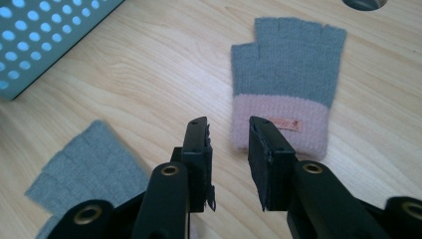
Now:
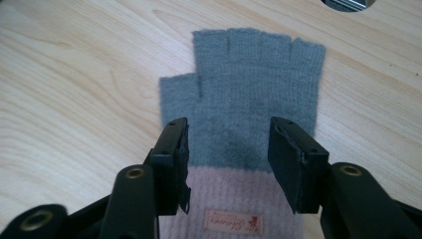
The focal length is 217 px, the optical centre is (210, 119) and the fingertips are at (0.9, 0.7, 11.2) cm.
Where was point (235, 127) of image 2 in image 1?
[283, 73]
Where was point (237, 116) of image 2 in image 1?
[284, 67]
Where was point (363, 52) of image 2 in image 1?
[374, 36]
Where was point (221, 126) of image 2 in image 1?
[273, 73]
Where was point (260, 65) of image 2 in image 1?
[300, 40]
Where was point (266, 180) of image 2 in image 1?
[303, 103]
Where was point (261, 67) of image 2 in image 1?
[300, 41]
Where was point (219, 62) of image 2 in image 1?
[272, 37]
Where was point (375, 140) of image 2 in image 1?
[381, 91]
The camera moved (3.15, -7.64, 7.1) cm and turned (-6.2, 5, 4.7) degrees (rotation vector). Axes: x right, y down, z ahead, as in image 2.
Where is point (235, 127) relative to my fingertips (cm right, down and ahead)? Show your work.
Same point in image 1: (283, 73)
Lens distortion: small
With the camera's turn undone = (283, 73) rotated by (6.2, -5, -4.7) degrees = (259, 44)
Parallax in y = 44 - 127 = -83 px
Pixels from centre = 44 - 119 = -75 px
Depth = (focal length · move down - pixels from centre · move ahead) / parallax = (217 · (-7.64) - (-75) · 7.1) / (-83) = (-1657.88 - (-532.5)) / (-83) = -1125.38 / (-83) = 13.6 cm
Right of the camera = (x - centre x) · depth / focal length = (235 - 210) · 13.6 / 217 = 1.6 cm
Down from the camera = (y - centre y) · depth / focal length = (127 - 119) · 13.6 / 217 = 0.5 cm
Offset = (right, down, depth) - fingertips = (1.6, 0.5, 13.6) - (0.9, 0.7, 11.2) = (0.7, -0.2, 2.4) cm
Would closing now pinch that exact spot? no
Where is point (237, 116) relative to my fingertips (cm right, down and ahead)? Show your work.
Same point in image 1: (284, 67)
Lens distortion: small
With the camera's turn undone = (284, 67) rotated by (6.2, -5, -4.7) degrees = (260, 38)
Parallax in y = 38 - 116 = -78 px
Pixels from centre = 38 - 119 = -81 px
Depth = (focal length · move down - pixels from centre · move ahead) / parallax = (217 · (-7.64) - (-81) · 7.1) / (-78) = (-1657.88 - (-575.1)) / (-78) = -1082.78 / (-78) = 13.9 cm
Right of the camera = (x - centre x) · depth / focal length = (237 - 210) · 13.9 / 217 = 1.7 cm
Down from the camera = (y - centre y) · depth / focal length = (116 - 119) · 13.9 / 217 = -0.2 cm
Offset = (right, down, depth) - fingertips = (1.7, -0.2, 13.9) - (0.9, 0.7, 11.2) = (0.8, -0.9, 2.7) cm
Would closing now pinch that exact spot? no
